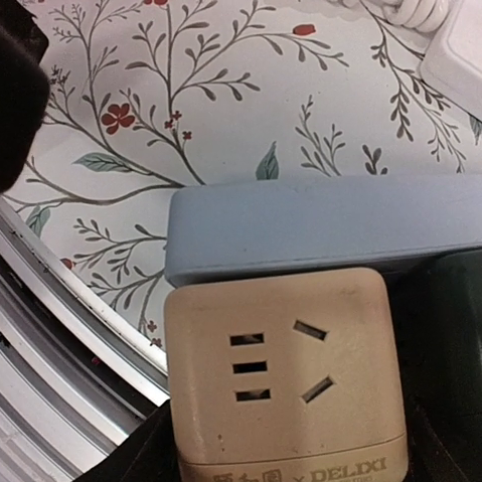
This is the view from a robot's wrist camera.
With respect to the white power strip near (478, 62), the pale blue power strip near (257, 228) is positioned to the left in the frame.
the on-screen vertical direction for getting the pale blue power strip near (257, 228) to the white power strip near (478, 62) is up
